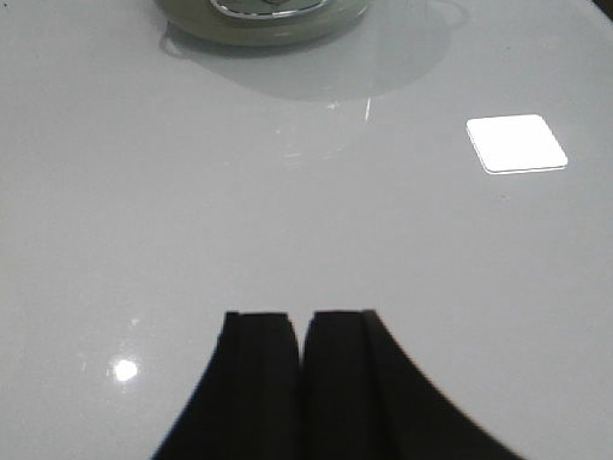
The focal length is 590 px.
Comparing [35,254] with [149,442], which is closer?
[149,442]

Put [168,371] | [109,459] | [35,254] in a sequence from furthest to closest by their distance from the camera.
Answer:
[35,254] > [168,371] > [109,459]

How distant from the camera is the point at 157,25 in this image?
0.626 meters

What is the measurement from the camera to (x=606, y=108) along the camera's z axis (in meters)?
0.506

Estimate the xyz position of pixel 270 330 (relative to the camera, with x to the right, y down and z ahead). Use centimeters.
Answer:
(-0.7, 1.8, 10.9)

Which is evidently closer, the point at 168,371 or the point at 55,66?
the point at 168,371

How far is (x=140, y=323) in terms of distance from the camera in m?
0.363

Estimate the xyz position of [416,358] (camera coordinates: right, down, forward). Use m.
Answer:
(0.062, 0.072, 0.340)

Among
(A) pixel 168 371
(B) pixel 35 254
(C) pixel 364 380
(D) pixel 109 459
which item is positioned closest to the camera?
(C) pixel 364 380

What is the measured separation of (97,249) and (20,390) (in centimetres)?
10.5

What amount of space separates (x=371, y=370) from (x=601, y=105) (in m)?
0.492

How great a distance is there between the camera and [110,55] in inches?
23.00

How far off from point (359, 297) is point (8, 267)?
23.4 cm

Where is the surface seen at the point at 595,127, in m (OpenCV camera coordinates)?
(0.236, -0.084, 0.487)

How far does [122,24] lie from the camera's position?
63.0cm

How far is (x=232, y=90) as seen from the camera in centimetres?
53.6

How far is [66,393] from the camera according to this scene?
0.333 meters

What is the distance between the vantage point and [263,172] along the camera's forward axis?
45.3 cm

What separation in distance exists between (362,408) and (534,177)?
1.292 feet

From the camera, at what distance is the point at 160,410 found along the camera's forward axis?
32.5 centimetres

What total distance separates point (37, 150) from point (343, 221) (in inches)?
10.35

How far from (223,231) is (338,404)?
0.326m
